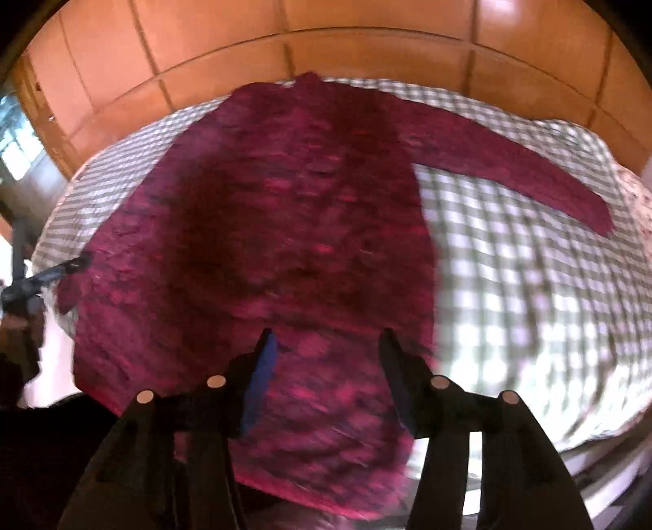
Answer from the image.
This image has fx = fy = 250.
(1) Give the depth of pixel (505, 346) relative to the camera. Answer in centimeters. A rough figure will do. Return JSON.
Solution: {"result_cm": 17}
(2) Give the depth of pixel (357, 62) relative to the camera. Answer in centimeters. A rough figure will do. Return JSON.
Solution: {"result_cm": 37}
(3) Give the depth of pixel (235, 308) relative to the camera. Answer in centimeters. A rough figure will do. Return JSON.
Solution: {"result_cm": 20}
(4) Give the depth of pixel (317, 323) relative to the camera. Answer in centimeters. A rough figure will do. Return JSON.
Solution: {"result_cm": 19}
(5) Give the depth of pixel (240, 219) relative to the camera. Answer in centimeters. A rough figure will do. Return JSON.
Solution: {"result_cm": 25}
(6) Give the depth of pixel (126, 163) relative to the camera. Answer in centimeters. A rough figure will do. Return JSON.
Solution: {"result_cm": 43}
